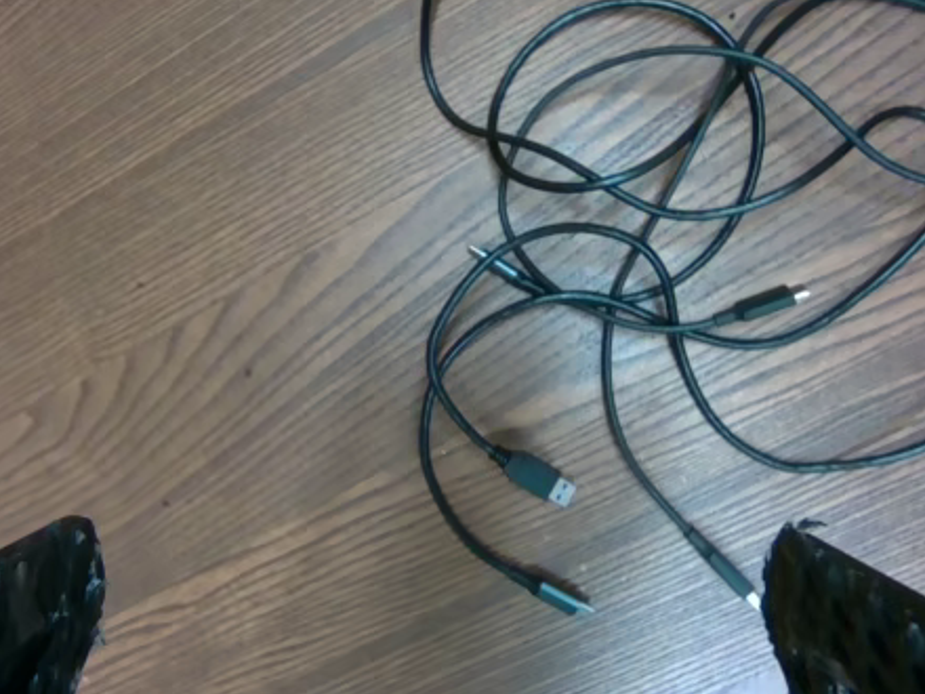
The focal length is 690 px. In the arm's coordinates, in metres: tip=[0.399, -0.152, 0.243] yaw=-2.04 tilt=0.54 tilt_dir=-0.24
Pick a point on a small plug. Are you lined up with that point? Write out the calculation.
Small plug: pixel (532, 474)
Going straight down, the gripper lands at: (508, 418)
Error right in the image ≈ 0.013 m
Error up in the image ≈ -0.025 m
Image right, in the arm's axes = (cos(yaw), sin(yaw)) = (cos(-2.04), sin(-2.04)) = (-0.452, -0.892)
Image up, in the arm's axes = (-sin(yaw), cos(yaw)) = (0.892, -0.452)
Move = error right × image right + error up × image up = 0.013 × (-0.452, -0.892) + (-0.025) × (0.892, -0.452) = (-0.028, 0.000) m
Target = tip + move = (0.399, -0.152) + (-0.028, 0.000) = (0.371, -0.152) m
Distance to move = √((-0.028)² + 0.000²) = 0.028 m
Lined up (within 0.02 m)? 0.028 ≥ 0.02, so no
